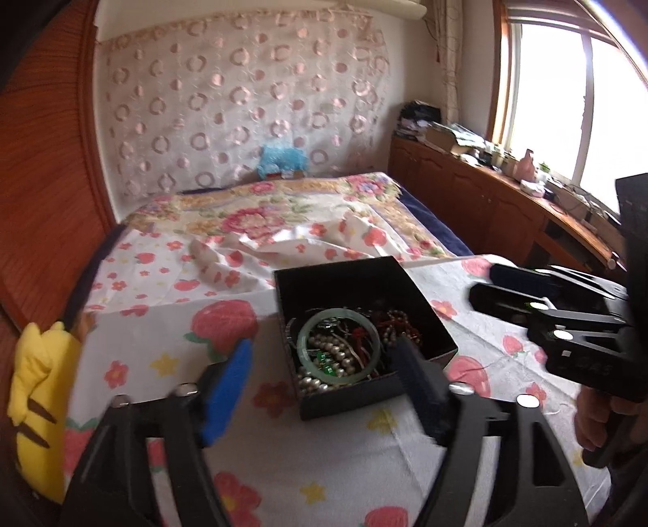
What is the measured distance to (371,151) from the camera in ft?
6.28

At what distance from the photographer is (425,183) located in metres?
1.66

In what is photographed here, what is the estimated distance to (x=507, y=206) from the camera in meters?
1.04

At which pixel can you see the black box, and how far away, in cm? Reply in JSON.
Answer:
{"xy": [405, 279], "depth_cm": 23.3}

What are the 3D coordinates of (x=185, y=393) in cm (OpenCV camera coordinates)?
(-4.4, 3.7, 6.4)

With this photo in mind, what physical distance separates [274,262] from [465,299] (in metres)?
0.58

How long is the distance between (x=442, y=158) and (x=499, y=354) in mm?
1628

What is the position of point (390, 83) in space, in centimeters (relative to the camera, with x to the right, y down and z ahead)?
(55.3, -158.6, 155.5)

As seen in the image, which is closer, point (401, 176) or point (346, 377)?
point (346, 377)

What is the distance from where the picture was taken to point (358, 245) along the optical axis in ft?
2.50

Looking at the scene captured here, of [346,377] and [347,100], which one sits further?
[347,100]

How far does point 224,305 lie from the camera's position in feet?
0.86

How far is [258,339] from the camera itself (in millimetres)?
234

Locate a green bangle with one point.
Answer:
(307, 328)

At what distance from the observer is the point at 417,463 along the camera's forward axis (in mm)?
144

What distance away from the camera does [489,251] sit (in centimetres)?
122.8

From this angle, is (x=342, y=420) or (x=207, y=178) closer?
(x=342, y=420)

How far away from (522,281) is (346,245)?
69.5 cm

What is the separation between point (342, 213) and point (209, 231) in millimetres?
555
